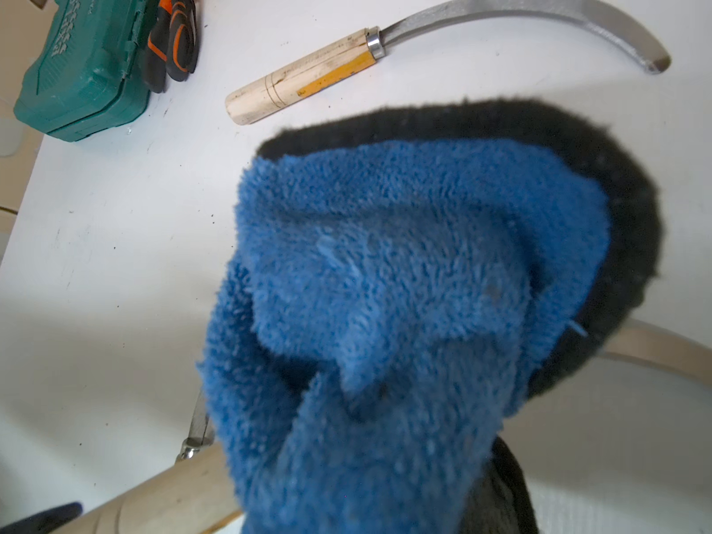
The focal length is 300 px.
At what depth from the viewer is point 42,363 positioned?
34.2cm

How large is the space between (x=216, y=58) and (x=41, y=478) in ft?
1.370

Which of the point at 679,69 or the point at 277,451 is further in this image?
the point at 679,69

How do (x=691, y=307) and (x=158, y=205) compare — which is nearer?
(x=691, y=307)

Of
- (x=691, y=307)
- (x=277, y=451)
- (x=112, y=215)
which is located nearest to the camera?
(x=277, y=451)

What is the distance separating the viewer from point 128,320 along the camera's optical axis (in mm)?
288

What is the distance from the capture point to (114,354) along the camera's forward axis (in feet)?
0.941

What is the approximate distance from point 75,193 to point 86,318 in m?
0.170

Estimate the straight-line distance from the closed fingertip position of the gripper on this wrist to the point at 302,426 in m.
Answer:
0.042

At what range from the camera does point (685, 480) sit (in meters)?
0.111

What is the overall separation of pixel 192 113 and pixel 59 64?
0.604 feet

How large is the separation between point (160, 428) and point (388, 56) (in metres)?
0.316

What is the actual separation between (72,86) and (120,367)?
10.82 inches

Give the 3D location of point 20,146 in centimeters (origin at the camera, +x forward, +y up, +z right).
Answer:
(50.7, 18.3, -54.2)

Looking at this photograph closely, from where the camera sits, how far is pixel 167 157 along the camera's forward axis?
316 millimetres

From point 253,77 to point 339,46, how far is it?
0.354 ft

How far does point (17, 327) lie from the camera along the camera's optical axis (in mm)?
387

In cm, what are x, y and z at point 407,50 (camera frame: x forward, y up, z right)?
(21.0, 14.4, 3.8)

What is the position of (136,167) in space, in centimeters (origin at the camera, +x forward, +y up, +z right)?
(33.9, 10.2, -24.2)

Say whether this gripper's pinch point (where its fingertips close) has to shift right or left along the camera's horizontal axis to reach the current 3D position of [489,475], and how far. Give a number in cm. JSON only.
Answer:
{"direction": "right", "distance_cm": 2.6}

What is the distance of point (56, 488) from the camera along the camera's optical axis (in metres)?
0.286

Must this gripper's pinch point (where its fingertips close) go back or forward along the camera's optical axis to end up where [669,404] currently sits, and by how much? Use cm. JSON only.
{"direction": "forward", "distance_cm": 2.0}

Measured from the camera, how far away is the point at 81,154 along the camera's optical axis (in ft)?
1.339

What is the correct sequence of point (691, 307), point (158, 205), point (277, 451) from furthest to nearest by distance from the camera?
point (158, 205)
point (691, 307)
point (277, 451)

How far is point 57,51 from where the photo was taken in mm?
361

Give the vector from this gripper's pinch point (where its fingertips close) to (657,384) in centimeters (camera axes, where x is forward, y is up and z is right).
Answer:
(2.3, 0.4, 12.0)
